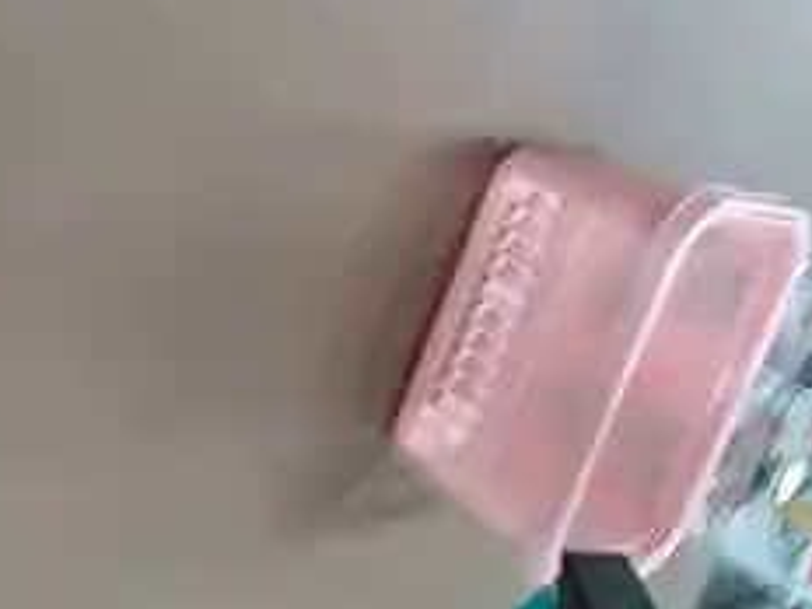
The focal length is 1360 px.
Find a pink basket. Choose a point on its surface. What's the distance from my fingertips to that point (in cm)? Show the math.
Where the fingertips would meet: pixel (165, 568), depth ≈ 15.6 cm
Pink basket: pixel (607, 316), depth ≈ 82.3 cm
Forward = object depth - fingertip depth = 82.3 - 15.6 = 66.7 cm
Right of the fingertips ≈ 23.2 cm
Down from the fingertips ≈ 6.4 cm
Total distance = √(forward² + right² + down²) = √(66.7² + 23.2² + 6.4²) = 70.9 cm
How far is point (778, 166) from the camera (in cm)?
121.7
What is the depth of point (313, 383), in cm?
85.2
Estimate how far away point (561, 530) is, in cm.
83.4
